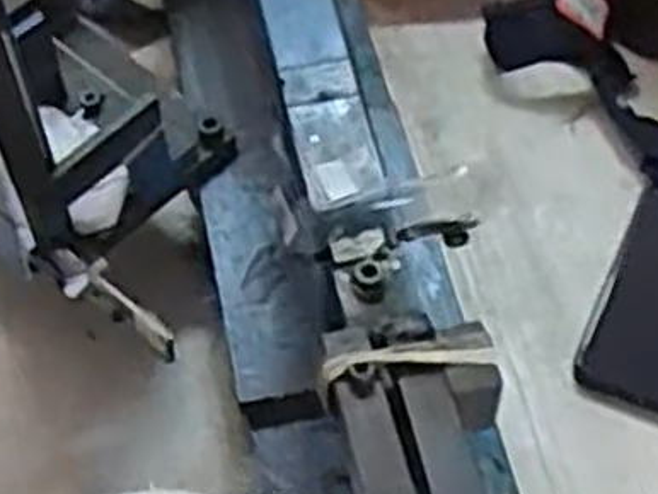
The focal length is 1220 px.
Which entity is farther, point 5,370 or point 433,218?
point 5,370

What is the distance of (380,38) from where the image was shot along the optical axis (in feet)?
2.251

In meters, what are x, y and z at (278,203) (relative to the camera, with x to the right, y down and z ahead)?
(-0.018, -0.016, 0.439)

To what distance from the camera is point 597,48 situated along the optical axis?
65.7 cm

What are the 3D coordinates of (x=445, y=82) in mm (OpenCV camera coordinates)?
(64, -90, 671)

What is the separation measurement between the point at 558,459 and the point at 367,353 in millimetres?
193

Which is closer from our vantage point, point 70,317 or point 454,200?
point 454,200

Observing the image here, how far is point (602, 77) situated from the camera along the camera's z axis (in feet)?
2.148

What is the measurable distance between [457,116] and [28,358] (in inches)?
10.26

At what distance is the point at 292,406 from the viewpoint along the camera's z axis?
1.617 feet

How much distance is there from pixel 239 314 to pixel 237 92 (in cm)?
14.9

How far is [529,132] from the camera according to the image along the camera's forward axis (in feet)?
2.118

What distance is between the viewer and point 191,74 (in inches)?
24.22

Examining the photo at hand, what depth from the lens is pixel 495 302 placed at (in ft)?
1.919

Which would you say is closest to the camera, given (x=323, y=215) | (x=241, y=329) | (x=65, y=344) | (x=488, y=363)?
(x=488, y=363)

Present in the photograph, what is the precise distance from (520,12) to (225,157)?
19.3 cm

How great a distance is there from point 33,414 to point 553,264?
254 millimetres

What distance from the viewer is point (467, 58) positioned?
26.61 inches

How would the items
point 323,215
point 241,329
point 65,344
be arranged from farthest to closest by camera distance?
point 65,344 → point 241,329 → point 323,215

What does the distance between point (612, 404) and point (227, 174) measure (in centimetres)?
20.2

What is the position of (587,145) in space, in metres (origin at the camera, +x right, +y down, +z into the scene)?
(0.131, -0.051, 0.625)

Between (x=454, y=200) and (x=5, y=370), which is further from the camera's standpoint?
(x=5, y=370)

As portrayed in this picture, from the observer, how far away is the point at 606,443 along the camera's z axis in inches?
21.20
